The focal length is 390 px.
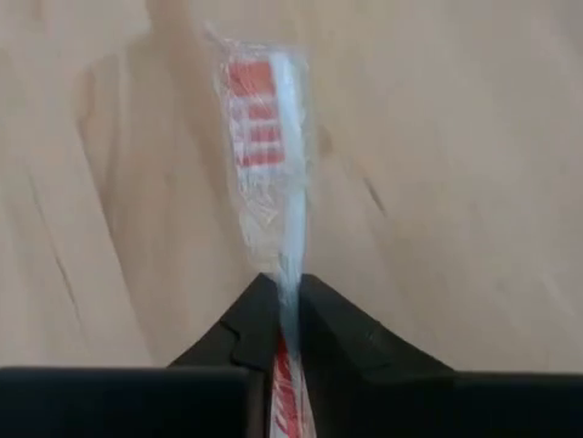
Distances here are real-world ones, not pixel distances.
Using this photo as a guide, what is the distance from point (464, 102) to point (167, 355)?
132 millimetres

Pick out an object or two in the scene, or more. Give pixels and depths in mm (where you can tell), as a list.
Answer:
- red bristles [256,116]: 120 mm
- clear-wrapped toothbrush [265,146]

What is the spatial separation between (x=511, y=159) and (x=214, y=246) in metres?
0.099

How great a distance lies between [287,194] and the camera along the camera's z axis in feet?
0.395

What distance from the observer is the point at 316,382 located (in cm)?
8.4

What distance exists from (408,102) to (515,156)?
0.036m

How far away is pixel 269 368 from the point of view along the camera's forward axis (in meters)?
0.065

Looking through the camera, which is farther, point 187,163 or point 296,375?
point 187,163

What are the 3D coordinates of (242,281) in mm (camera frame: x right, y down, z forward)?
(-17, 22, 137)

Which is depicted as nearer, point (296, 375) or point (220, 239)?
point (296, 375)

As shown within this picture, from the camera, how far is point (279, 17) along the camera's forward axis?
0.475ft

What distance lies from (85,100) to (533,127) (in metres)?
0.163

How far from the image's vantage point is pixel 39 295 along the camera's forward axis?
151 millimetres

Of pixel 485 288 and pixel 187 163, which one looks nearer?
pixel 485 288

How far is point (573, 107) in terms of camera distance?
124mm

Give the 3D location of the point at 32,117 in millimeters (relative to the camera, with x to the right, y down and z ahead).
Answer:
(-113, -44, 161)

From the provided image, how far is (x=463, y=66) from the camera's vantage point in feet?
0.431

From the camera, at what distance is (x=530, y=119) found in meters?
0.126
